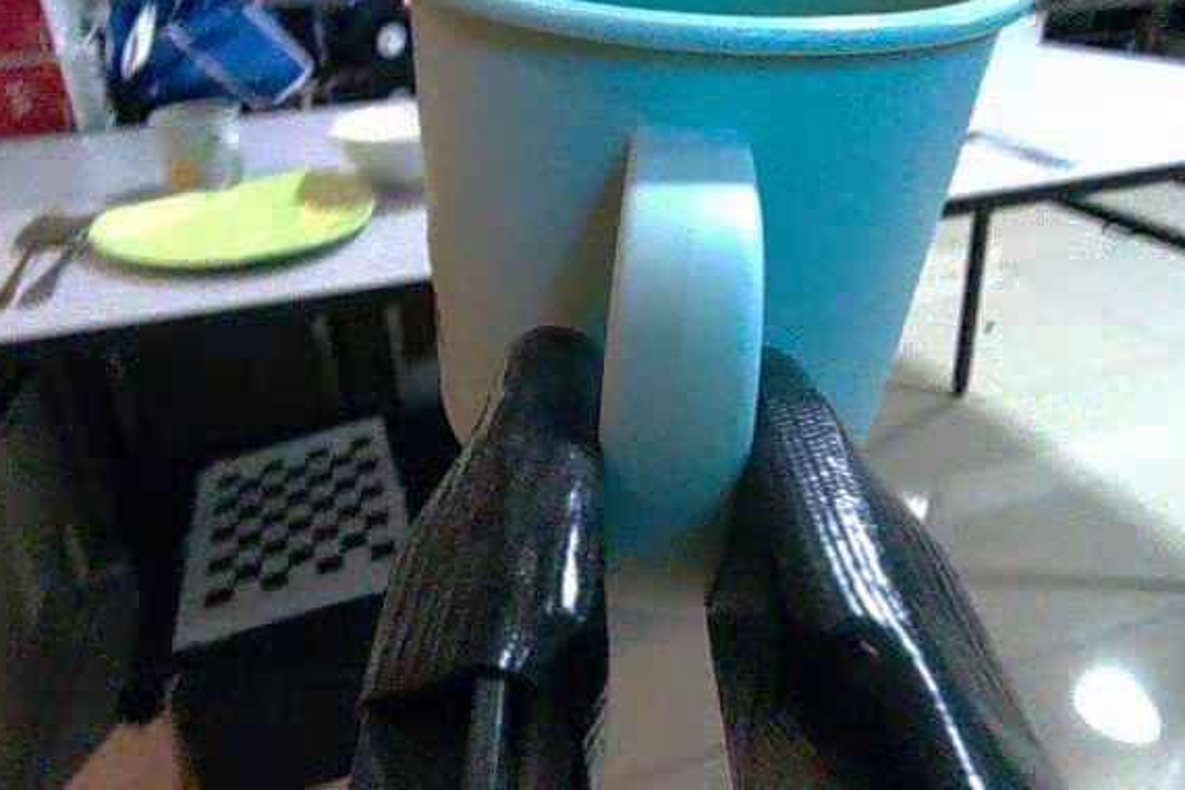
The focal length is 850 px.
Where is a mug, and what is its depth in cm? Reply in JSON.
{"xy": [737, 166], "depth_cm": 8.1}
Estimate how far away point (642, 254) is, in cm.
7.3
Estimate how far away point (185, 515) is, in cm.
102.7
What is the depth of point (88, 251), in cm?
64.0
